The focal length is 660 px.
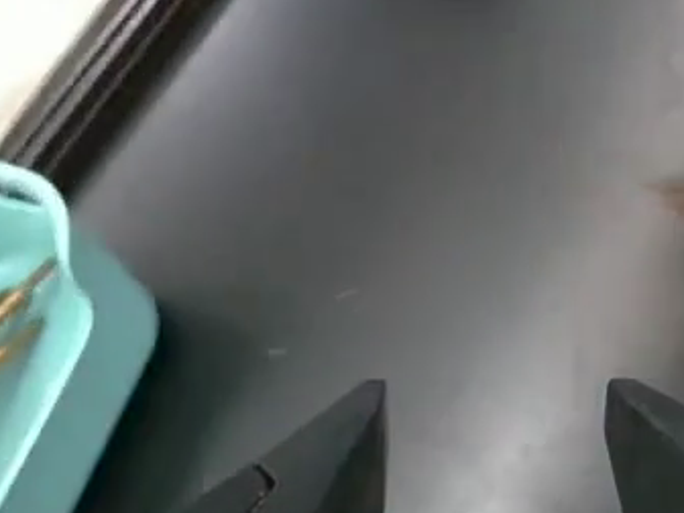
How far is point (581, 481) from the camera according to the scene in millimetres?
214

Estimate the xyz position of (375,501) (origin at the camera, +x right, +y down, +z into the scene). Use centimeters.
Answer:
(0.5, 3.4, 9.1)

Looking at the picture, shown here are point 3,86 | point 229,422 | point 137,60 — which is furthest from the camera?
point 3,86

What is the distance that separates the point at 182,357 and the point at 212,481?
0.06m

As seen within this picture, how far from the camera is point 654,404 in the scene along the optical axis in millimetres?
88

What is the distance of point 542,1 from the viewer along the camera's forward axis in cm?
31.6

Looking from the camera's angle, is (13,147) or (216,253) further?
(13,147)

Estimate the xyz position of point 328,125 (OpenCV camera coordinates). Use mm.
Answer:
(-5, -63, 328)

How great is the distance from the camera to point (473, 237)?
0.893ft

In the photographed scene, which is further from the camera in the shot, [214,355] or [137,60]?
[137,60]

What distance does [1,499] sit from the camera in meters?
0.23

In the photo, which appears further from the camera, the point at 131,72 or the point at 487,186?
the point at 131,72

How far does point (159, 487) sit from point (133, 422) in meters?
0.03

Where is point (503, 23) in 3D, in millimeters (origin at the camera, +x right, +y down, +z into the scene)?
(79, -113, 319)

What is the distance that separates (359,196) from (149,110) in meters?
0.14

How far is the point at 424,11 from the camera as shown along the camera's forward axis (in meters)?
0.34

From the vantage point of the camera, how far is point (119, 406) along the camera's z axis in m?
0.28

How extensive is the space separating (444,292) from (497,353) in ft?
0.11

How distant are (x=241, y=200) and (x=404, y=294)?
10.0cm

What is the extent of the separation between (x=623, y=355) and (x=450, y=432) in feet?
0.23

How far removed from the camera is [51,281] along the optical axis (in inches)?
13.13

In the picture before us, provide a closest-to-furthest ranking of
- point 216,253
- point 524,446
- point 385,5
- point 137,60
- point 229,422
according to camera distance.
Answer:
point 524,446, point 229,422, point 216,253, point 385,5, point 137,60

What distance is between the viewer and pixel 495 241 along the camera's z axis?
0.27m
